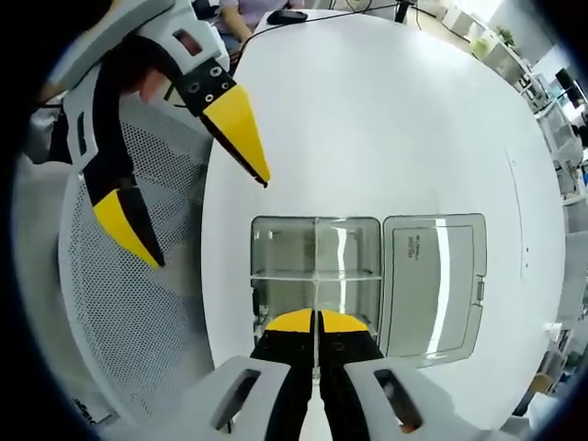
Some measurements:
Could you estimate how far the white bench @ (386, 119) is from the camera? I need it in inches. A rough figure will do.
9
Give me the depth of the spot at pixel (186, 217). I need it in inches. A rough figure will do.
9
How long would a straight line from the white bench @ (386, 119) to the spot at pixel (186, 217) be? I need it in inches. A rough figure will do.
12
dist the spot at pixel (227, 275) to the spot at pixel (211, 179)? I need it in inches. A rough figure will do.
5
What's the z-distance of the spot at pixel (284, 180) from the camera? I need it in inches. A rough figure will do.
9
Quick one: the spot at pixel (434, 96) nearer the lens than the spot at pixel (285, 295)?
no
